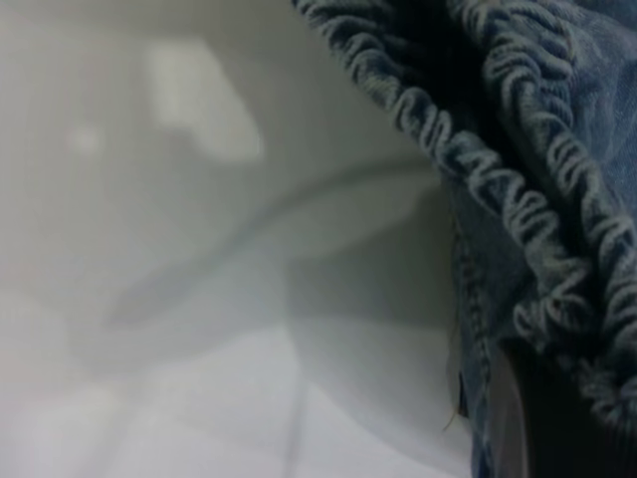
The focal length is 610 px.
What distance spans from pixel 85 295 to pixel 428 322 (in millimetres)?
113

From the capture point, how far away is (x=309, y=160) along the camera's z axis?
0.19 m

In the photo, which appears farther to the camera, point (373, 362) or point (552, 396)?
point (373, 362)

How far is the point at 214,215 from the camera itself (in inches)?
7.21

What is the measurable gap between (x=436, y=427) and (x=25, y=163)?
6.44 inches

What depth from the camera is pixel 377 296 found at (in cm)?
20.7

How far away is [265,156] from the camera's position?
185 millimetres

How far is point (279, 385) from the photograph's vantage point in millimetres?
201

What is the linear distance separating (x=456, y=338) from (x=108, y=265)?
12.2 cm

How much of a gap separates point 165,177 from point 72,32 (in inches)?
1.73

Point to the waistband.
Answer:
[518,200]

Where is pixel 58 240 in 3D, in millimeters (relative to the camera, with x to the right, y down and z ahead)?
(-73, -2, 169)

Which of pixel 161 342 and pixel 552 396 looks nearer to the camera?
pixel 552 396

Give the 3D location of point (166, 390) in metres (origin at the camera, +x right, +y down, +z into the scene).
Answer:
(-0.049, 0.044, 0.188)

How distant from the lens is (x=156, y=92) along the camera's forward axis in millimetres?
170

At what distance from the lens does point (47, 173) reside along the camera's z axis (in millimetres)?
165

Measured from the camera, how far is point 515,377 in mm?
108
